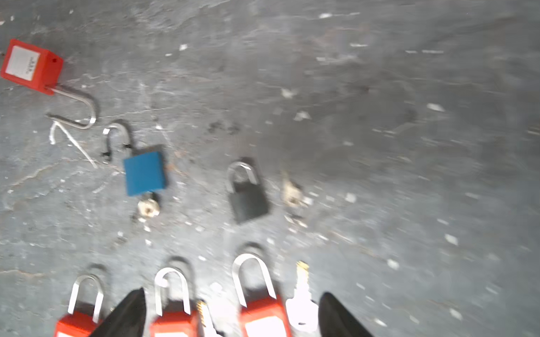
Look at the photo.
distance from camera to the point at (x=206, y=27):
23 centimetres
the point at (x=435, y=166) range from camera:
23 centimetres
the point at (x=258, y=19) depth estimate:
23 centimetres
distance from the point at (x=358, y=154) to the point at (x=238, y=40):
15 centimetres
the point at (x=358, y=154) depth estimate:
23 centimetres
est. distance the point at (x=400, y=181) to the point at (x=206, y=27):
22 centimetres
the point at (x=400, y=181) depth estimate:
23 centimetres
